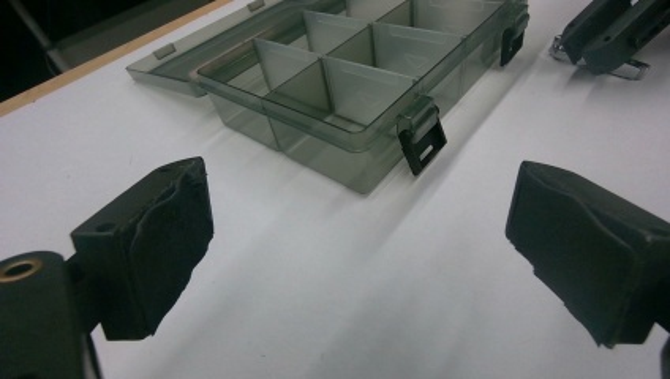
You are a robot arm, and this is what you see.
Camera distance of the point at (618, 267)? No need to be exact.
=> 6 cm
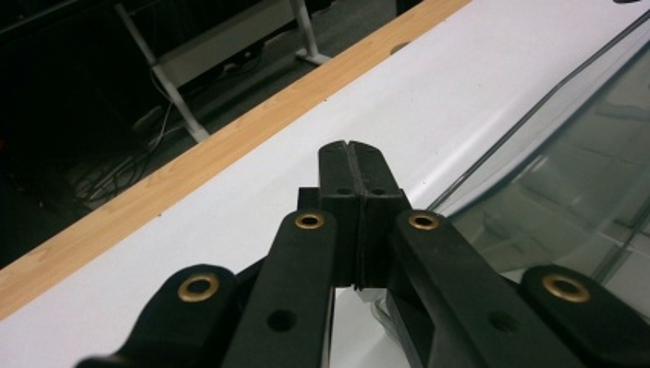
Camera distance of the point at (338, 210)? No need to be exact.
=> 9 cm
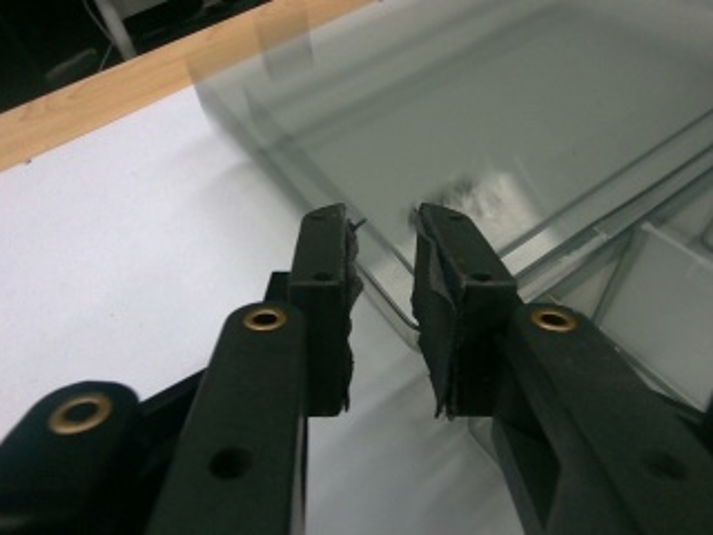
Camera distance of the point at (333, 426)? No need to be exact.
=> 13 cm
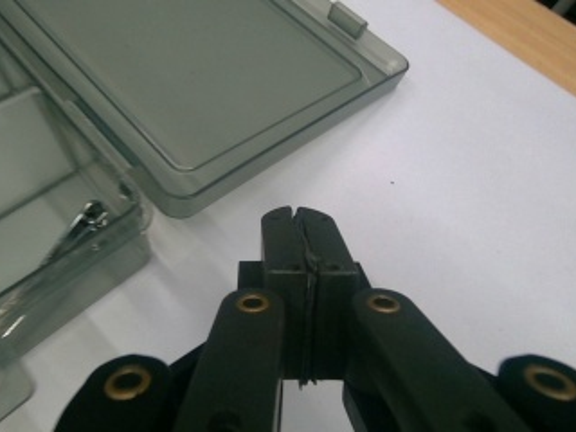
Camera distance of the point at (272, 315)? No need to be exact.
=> 7 cm
